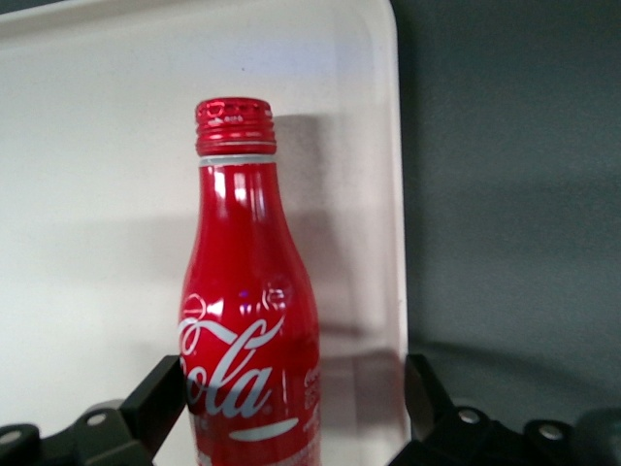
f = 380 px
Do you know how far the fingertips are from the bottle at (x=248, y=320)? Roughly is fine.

Close to 47 millimeters.

